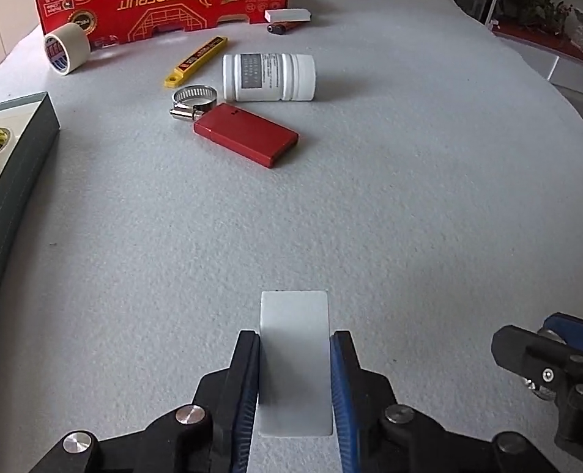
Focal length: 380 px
In camera coordinates, the white bottle seen at <269, 77> has a depth of 262 millimetres.
Relative to the camera, the red flat case seen at <248, 135> sits at a depth of 244 millimetres.
The vector from the flat white rectangular block seen at <295, 321> to the tape roll seen at <67, 49> has a length of 352 millimetres.
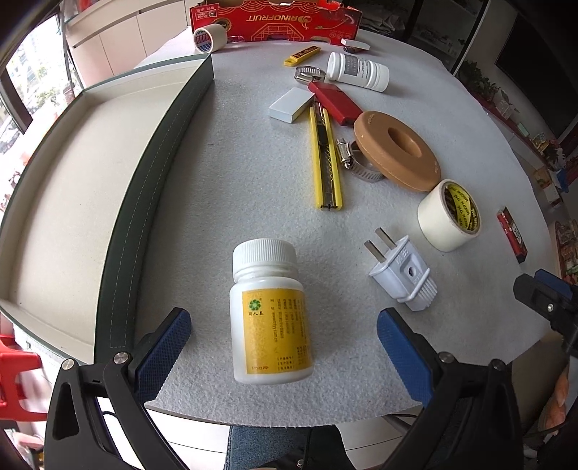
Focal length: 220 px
In camera coordinates, the yellow-labelled bottle seen at <270, 314> has a depth of 82 millimetres.
Relative to the camera, the table seen at <234, 173> sits at a depth of 147 millimetres.
The vector from the surface at <199, 411> to the yellow-labelled bottle seen at <270, 314> has a length of 79 millimetres.
